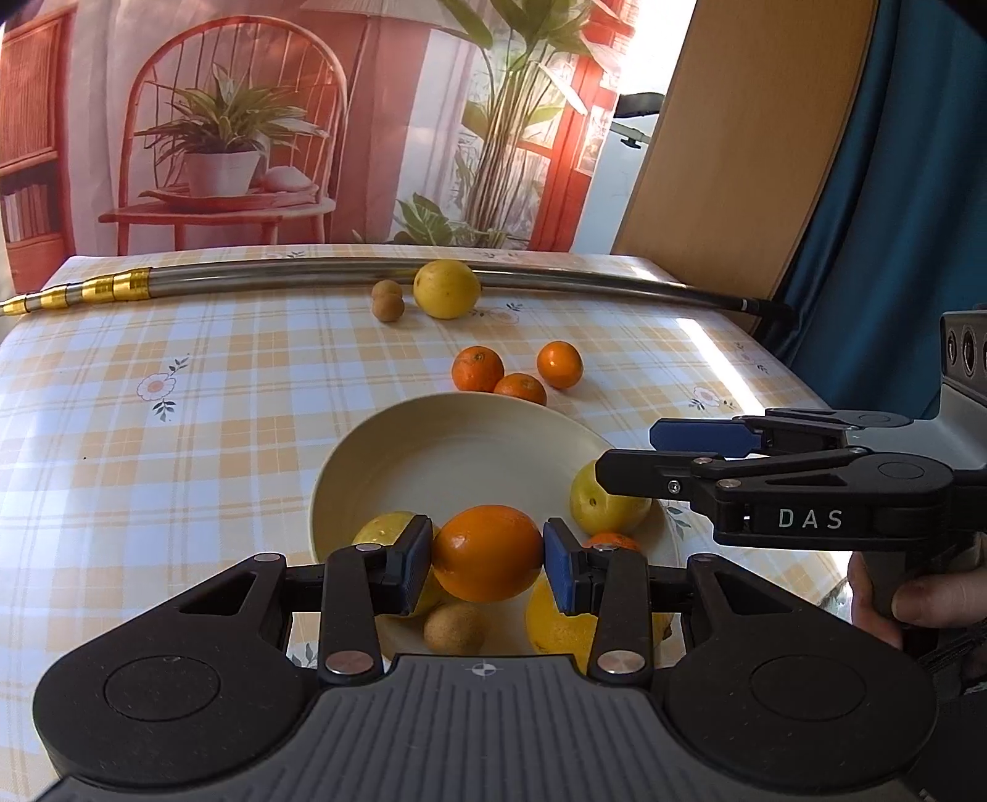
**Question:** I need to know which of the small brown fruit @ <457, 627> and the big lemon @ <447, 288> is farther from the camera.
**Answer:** The big lemon

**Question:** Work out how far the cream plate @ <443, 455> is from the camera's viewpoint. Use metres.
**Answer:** Approximately 0.283 metres

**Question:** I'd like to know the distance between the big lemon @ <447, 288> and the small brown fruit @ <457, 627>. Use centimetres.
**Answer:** Approximately 28.9 centimetres

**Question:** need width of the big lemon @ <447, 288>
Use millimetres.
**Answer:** Approximately 60 millimetres

